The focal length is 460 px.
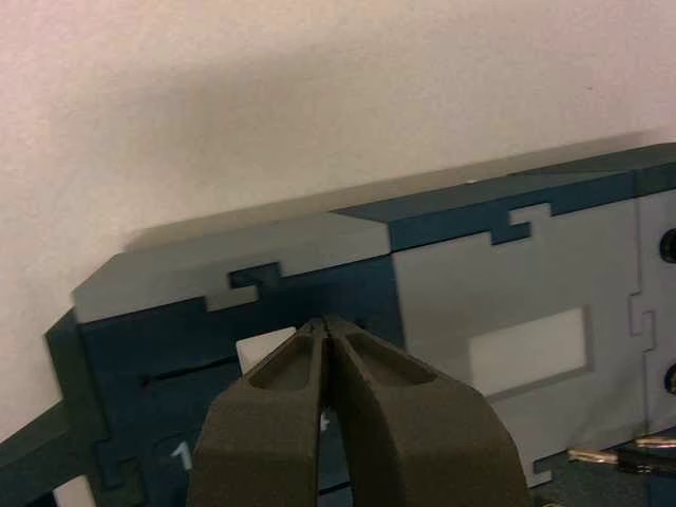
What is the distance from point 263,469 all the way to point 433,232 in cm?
10.5

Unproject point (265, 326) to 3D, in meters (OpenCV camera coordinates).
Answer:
(-0.023, 0.023, 0.142)

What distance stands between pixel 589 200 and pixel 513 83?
109 millimetres

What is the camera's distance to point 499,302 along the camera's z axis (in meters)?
0.17

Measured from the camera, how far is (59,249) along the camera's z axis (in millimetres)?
198

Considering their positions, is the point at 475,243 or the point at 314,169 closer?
the point at 475,243

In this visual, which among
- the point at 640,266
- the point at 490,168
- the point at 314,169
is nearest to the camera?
the point at 640,266

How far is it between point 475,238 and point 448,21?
0.453 feet

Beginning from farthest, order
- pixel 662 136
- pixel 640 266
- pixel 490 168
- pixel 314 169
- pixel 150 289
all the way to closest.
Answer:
pixel 662 136
pixel 490 168
pixel 314 169
pixel 640 266
pixel 150 289

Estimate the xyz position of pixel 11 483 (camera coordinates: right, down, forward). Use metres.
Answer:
(-0.096, 0.068, 0.124)

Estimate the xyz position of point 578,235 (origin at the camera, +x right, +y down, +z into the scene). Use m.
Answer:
(0.086, -0.007, 0.174)

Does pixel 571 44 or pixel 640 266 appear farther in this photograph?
pixel 571 44

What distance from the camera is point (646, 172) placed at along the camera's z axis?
7.07 inches

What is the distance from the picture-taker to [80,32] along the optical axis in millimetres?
189

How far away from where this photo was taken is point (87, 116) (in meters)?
0.19

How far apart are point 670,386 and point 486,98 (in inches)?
6.17

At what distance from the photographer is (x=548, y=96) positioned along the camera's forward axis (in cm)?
26.3

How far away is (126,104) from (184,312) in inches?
4.66

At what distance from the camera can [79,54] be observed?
0.19 m

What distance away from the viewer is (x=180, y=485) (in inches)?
5.50

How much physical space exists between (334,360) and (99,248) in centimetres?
13.9

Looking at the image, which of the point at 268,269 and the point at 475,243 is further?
the point at 475,243

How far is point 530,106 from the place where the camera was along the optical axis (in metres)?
0.26
